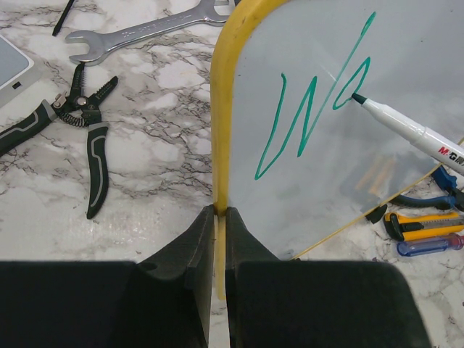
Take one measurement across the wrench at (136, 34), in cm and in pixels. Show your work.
Real span ≈ 17.5 cm
Edges: (89, 47), (218, 14)
Span in pixels = sqrt((218 - 89)^2 + (47 - 14)^2) = 133 px
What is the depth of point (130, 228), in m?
0.299
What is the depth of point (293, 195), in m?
0.180
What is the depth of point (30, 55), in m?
0.315
